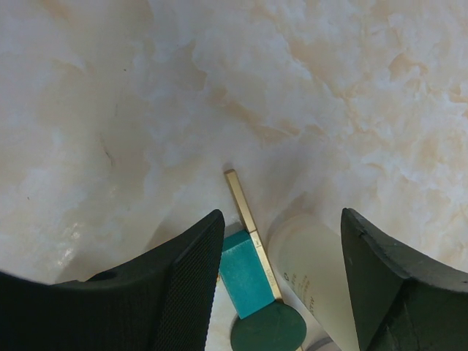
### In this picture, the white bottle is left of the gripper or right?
Pretty sure it's right.

